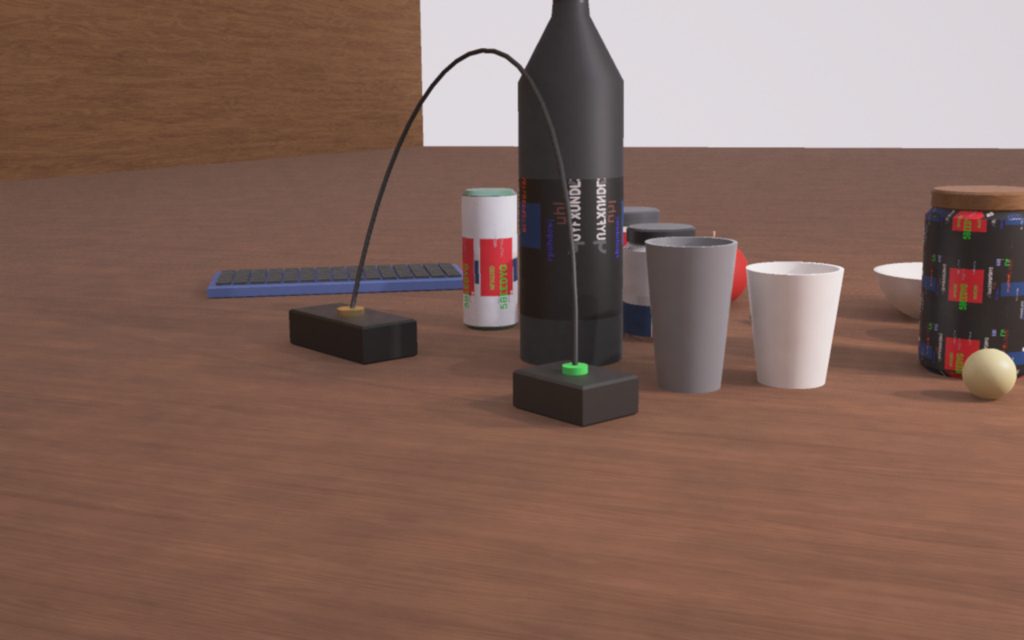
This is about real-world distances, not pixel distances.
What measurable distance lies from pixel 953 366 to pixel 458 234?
1.18 metres

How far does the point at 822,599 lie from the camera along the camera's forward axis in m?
0.53

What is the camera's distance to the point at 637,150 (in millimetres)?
5255

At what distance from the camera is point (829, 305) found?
2.962ft

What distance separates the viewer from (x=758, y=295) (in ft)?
3.00

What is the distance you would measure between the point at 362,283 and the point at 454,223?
2.658 feet

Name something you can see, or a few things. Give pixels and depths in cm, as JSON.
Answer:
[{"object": "ball", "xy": [989, 374], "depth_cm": 86.0}, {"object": "jar", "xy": [972, 277], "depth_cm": 92.0}]

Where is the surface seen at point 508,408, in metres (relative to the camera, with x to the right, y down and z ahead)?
(-0.003, 0.064, 0.866)

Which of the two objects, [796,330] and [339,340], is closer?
[796,330]

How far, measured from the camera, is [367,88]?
5.55m

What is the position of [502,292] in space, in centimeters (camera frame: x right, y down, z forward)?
(-1.0, -2.6, 115.2)

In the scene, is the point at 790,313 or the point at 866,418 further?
the point at 790,313

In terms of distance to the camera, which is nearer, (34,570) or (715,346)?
(34,570)

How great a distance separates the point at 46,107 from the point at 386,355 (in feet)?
10.03

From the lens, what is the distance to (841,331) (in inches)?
44.82

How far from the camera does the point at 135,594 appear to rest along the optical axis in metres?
0.54

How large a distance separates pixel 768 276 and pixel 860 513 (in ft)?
0.96

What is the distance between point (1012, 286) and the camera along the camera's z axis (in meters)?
0.92
